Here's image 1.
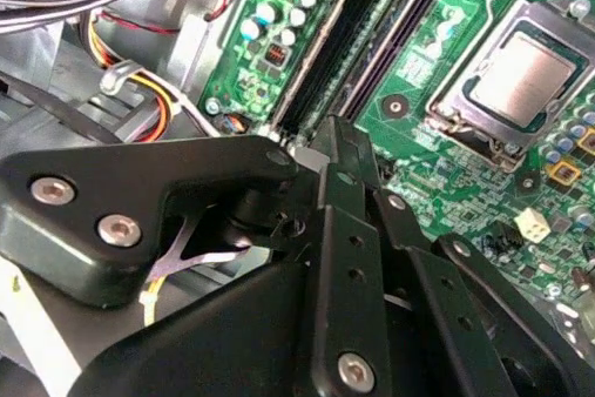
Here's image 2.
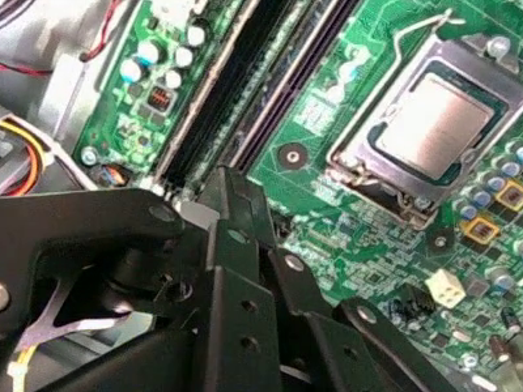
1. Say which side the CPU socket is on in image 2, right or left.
right
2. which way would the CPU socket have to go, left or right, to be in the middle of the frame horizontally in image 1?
left
